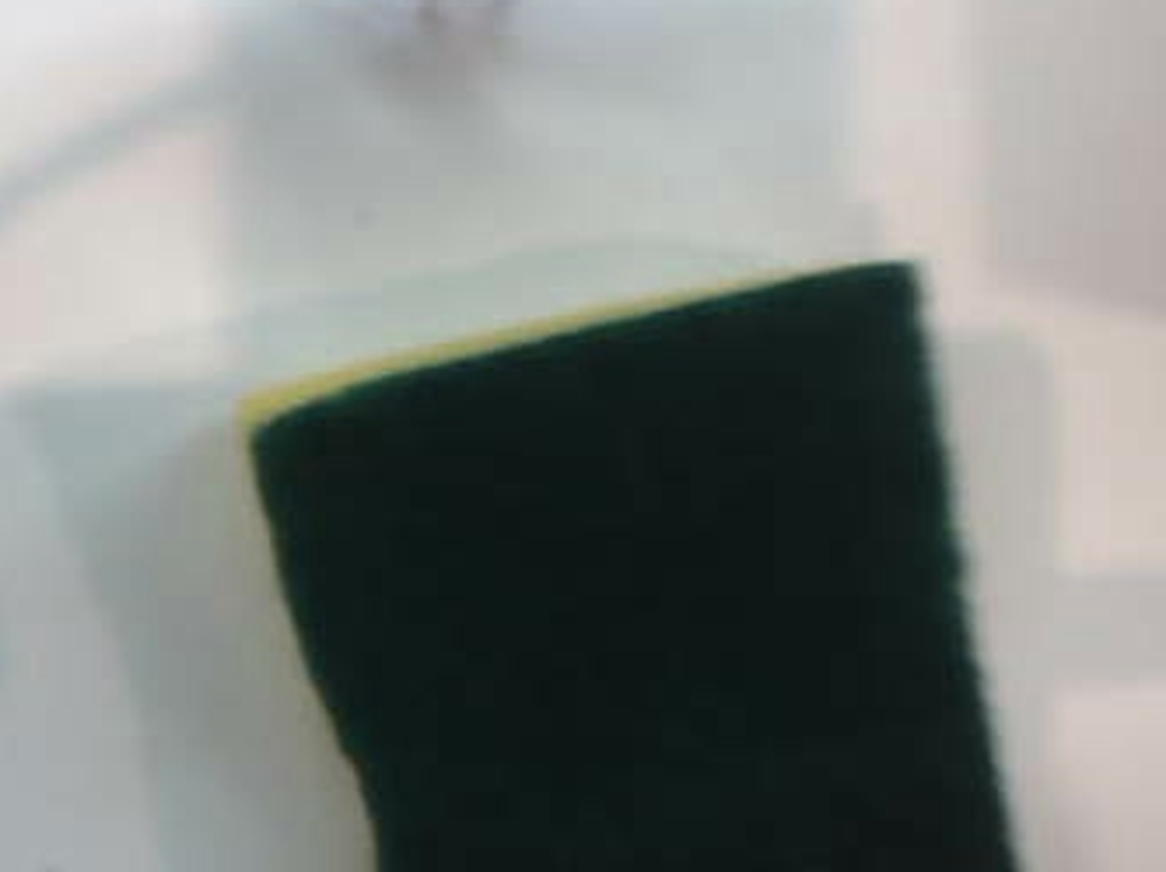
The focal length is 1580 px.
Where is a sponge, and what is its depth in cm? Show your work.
Pixel: (625, 576)
Opposite edges: (376, 831), (983, 705)
Size in the image = √((983 − 376)² + (831 − 705)²) = 620 px
True size ≈ 6.5 cm
Distance = focal length × true size / size in the image = 1580 × 6.5 / 620 = 16.6 cm
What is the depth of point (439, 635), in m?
0.157
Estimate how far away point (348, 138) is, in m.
0.168
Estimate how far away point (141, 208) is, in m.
0.163
